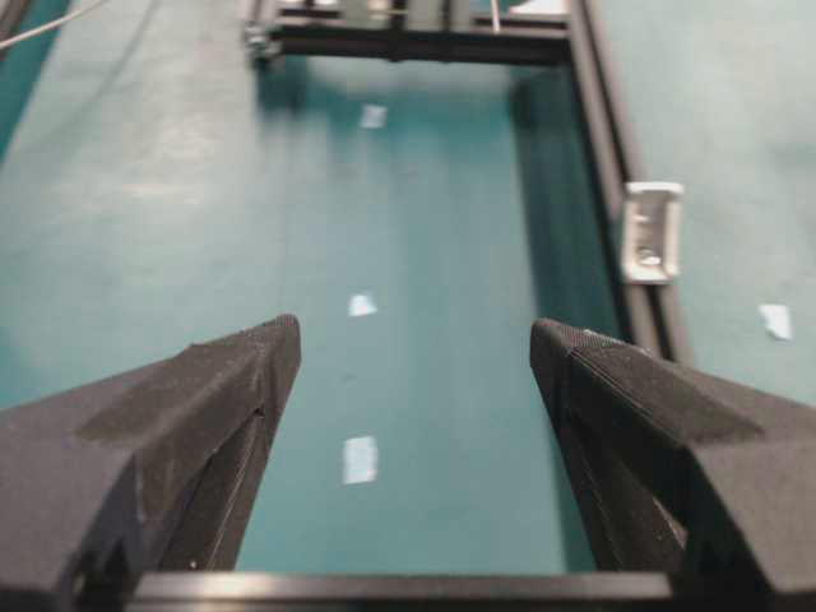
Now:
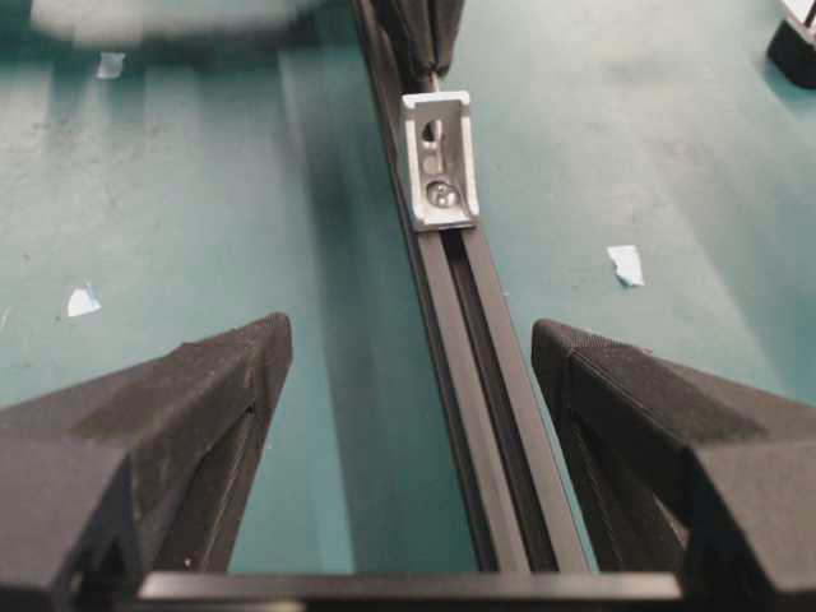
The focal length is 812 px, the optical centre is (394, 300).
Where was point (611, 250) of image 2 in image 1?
[764, 307]
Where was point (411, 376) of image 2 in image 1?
hidden
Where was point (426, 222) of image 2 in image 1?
[633, 277]
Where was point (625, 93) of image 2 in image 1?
[786, 176]
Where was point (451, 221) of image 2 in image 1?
[653, 278]
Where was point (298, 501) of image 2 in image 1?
[521, 467]
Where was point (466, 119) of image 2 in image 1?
[676, 204]
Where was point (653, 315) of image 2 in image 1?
[794, 364]
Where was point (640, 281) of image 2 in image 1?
[787, 336]
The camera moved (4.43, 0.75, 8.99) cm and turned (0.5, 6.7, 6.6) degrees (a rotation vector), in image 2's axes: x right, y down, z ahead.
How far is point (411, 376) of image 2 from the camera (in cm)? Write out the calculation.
In image 1: hidden, so can't triangulate
Depth ≈ 24.2 cm
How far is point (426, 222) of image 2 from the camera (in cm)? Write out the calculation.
In image 1: (633, 277)
Lens distortion: small
Without the rotation = (633, 277) rotated by (-0.5, -6.7, -6.6) degrees = (529, 263)
Shift in x = 529 − 426 = 103 px
Pixels from centre = 529 − 394 = 135 px
Depth = (focal length × move right − pixels from centre × move ahead) ÷ shift = (812 × 4.43 − 135 × 8.99) ÷ 103 = (3597.16 − 1213.65) ÷ 103 = 2383.51 ÷ 103 = 23.1 cm
